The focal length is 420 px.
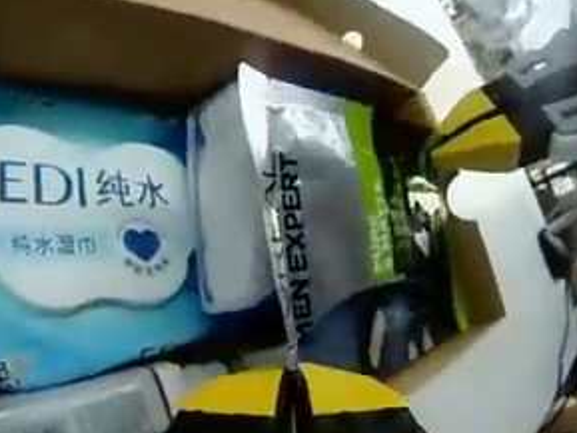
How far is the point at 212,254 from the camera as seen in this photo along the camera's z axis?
0.542 ft

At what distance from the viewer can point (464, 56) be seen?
0.728m

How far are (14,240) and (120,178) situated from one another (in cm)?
5.4

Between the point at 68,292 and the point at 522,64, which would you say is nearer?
the point at 68,292

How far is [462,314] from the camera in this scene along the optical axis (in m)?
0.225

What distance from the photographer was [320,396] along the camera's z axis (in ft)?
0.303

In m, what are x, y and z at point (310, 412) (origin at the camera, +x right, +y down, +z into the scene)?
(0.005, 0.043, 0.086)

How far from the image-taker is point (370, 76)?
22.0 centimetres

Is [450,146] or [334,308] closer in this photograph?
[334,308]

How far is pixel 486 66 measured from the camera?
312.8cm

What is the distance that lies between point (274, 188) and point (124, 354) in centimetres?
8.3

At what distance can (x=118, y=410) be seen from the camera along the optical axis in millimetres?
131

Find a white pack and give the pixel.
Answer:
(222, 204)

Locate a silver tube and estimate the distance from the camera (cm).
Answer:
(62, 418), 11.6 cm

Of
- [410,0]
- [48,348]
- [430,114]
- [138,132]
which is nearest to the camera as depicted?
[48,348]

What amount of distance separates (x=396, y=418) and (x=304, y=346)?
6.9cm

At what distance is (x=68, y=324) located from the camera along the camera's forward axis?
5.10 inches

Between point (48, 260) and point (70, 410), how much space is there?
0.053 meters

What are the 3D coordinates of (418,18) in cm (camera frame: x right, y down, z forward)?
(22.0, -33.1, 63.1)
